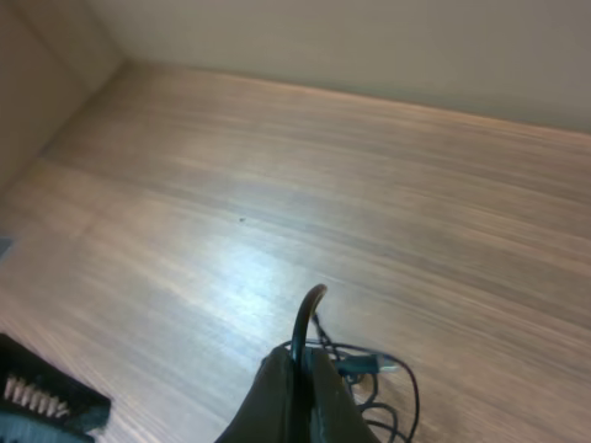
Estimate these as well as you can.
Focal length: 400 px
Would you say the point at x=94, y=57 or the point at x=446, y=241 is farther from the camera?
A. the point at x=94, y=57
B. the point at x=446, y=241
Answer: A. the point at x=94, y=57
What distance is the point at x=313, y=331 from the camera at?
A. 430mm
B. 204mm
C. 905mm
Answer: A. 430mm
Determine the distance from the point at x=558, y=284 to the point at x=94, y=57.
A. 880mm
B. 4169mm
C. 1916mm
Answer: A. 880mm
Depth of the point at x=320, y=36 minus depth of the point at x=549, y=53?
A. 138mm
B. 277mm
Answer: A. 138mm
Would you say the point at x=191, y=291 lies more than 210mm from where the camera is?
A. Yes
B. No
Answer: A. Yes
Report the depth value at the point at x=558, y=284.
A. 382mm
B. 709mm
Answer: A. 382mm
